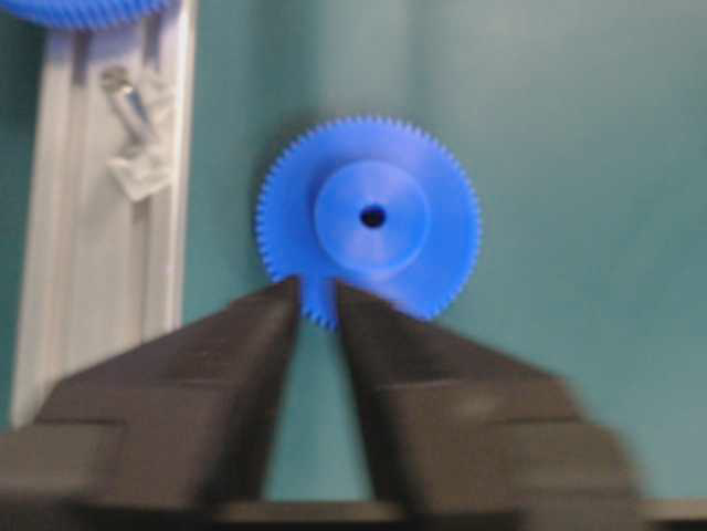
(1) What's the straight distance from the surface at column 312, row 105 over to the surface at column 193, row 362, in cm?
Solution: About 25.7 centimeters.
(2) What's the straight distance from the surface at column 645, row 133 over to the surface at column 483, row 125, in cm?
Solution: About 8.5 centimeters.
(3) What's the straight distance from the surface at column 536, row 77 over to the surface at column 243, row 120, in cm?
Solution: About 15.5 centimeters.
